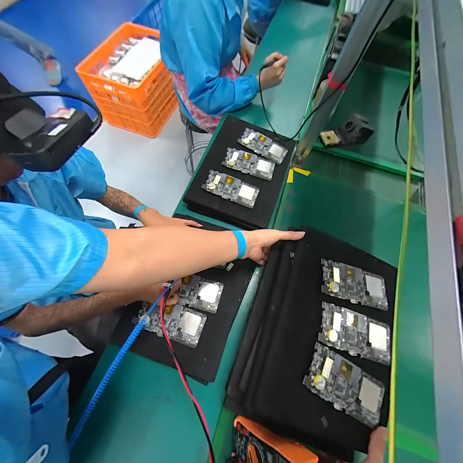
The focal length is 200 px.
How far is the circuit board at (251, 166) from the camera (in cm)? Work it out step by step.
Edges: (226, 155), (273, 172)
Real size ≈ 15.7 cm
Size in the image = √((273 − 226)² + (172 − 155)²) = 50 px
Depth = focal length × real size ÷ size in the image = 200 × 15.7 ÷ 50 = 62.8 cm
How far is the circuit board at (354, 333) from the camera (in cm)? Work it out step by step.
Edges: (321, 321), (390, 347)
Real size ≈ 14.0 cm
Size in the image = √((390 − 321)² + (347 − 321)²) = 74 px
Depth = focal length × real size ÷ size in the image = 200 × 14.0 ÷ 74 = 37.8 cm
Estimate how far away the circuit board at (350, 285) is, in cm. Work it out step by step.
Edges: (322, 275), (386, 295)
Real size ≈ 13.9 cm
Size in the image = √((386 − 322)² + (295 − 275)²) = 67 px
Depth = focal length × real size ÷ size in the image = 200 × 13.9 ÷ 67 = 41.5 cm
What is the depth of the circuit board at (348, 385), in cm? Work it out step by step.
Edges: (310, 364), (381, 411)
Real size ≈ 14.7 cm
Size in the image = √((381 − 310)² + (411 − 364)²) = 85 px
Depth = focal length × real size ÷ size in the image = 200 × 14.7 ÷ 85 = 34.6 cm
